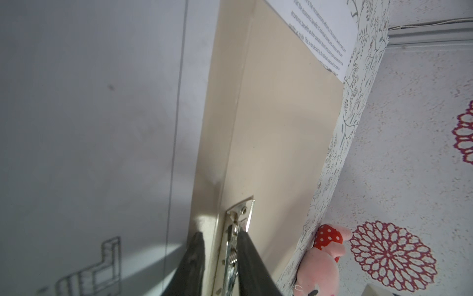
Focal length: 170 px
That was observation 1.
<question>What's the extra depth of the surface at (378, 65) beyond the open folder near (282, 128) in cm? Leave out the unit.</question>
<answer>27.4</answer>
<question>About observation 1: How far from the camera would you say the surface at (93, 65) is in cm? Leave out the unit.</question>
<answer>4.3</answer>
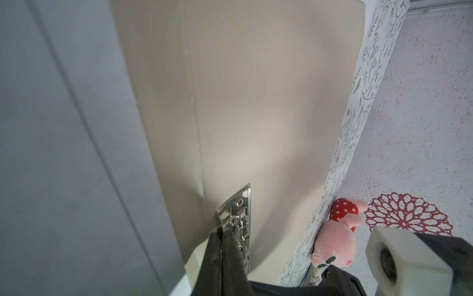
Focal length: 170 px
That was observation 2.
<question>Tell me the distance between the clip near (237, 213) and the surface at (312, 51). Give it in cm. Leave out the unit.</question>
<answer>11.2</answer>
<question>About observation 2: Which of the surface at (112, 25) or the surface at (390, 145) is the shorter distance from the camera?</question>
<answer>surface at (112, 25)</answer>
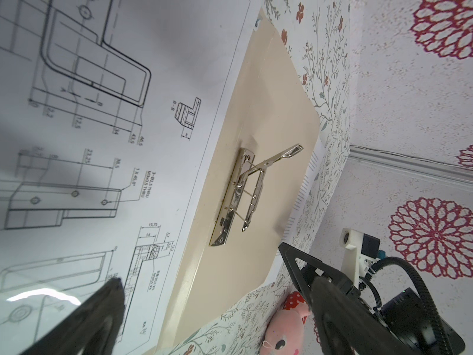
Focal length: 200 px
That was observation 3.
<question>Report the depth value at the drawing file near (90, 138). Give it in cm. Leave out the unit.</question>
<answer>9.3</answer>
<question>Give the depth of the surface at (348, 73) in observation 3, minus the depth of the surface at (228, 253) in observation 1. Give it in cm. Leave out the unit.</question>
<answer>31.5</answer>
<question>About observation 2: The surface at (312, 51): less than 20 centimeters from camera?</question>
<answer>Yes.</answer>
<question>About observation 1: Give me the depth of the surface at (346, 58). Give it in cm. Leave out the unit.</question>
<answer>20.0</answer>
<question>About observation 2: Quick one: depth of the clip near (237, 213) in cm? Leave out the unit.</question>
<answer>11.1</answer>
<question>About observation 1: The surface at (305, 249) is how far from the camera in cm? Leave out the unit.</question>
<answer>40.9</answer>
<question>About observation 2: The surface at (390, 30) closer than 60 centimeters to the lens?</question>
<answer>Yes.</answer>
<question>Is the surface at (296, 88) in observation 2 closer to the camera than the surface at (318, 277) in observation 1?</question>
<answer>Yes.</answer>
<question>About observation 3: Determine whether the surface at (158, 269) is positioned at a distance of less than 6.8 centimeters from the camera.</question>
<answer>No.</answer>
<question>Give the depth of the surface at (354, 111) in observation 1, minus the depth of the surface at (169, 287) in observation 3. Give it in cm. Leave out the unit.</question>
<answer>17.7</answer>
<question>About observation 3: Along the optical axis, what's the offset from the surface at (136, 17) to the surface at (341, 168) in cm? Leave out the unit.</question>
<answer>59.7</answer>
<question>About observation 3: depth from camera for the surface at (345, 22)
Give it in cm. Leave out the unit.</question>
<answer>32.7</answer>
